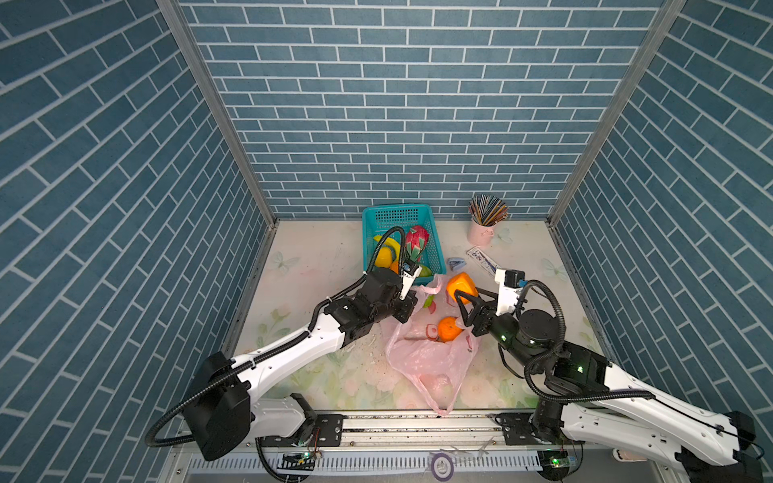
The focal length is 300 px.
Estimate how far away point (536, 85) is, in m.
0.861
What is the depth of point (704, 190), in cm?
65.6
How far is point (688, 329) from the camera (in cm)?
68.8
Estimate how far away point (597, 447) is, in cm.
72.7
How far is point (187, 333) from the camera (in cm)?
78.1
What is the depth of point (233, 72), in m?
0.831
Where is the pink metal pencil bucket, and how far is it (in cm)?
(479, 235), 109.1 cm
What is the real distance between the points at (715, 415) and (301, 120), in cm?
114.2
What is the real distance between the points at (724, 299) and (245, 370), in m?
0.915
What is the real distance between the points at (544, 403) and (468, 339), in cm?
21.9
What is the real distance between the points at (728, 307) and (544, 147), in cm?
64.8
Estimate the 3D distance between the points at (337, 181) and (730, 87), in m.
1.055
